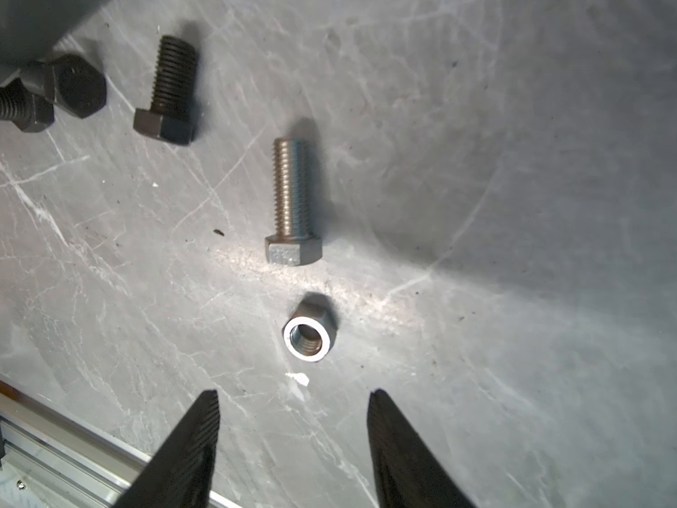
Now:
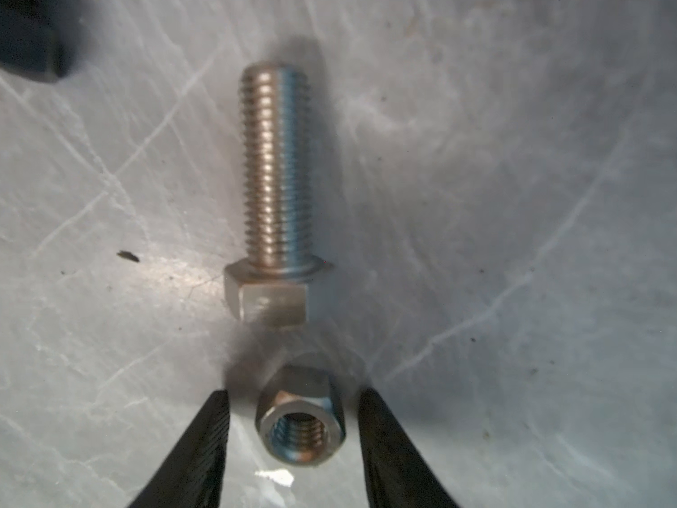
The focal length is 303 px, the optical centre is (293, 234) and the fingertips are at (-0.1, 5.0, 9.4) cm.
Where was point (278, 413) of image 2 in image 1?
[294, 322]
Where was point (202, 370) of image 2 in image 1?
[255, 302]
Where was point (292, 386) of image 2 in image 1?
[303, 311]
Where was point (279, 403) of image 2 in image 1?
[295, 319]
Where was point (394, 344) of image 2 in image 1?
[367, 293]
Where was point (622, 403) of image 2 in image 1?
[531, 348]
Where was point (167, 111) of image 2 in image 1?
[240, 156]
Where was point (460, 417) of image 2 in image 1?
[414, 347]
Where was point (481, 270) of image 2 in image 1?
[417, 247]
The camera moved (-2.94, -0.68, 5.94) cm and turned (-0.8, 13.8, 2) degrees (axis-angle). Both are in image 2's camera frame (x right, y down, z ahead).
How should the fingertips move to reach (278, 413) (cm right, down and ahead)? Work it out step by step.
In image 1: (294, 322)
Lens distortion: small
Corrected for the turn = (294, 322) rotated by (0.8, -13.8, -2) degrees = (223, 321)
Disparity in y = 321 − 413 = -92 px
Pixels from centre = 321 − 234 = 87 px
Depth = (focal length × move down − pixels from centre × move ahead) ÷ disparity = (303 × (-0.68) − 87 × 5.94) ÷ (-92) = (-206.04 − 516.78) ÷ (-92) = -722.82 ÷ (-92) = 7.9 cm
Right of the camera ≈ -0.4 cm
Down from the camera ≈ 4.4 cm
From the fingertips = (right, down, depth) − fingertips = (-0.4, 4.4, 7.9) − (-0.1, 5.0, 9.4) = (-0.3, -0.6, -1.5) cm
If I closed now, would that point be between the fingertips? maybe
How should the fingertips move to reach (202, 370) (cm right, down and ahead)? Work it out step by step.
In image 1: (255, 302)
Lens distortion: small
Corrected for the turn = (255, 302) rotated by (0.8, -13.8, -2) degrees = (180, 304)
Disparity in y = 304 − 370 = -66 px
Pixels from centre = 304 − 234 = 70 px
Depth = (focal length × move down − pixels from centre × move ahead) ÷ disparity = (303 × (-0.68) − 70 × 5.94) ÷ (-66) = (-206.04 − 415.8) ÷ (-66) = -621.84 ÷ (-66) = 9.4 cm
Right of the camera ≈ -2.8 cm
Down from the camera ≈ 4.0 cm
From the fingertips = (right, down, depth) − fingertips = (-2.8, 4.0, 9.4) − (-0.1, 5.0, 9.4) = (-2.7, -1.0, 0.0) cm
If I closed now, would that point be between the fingertips? maybe
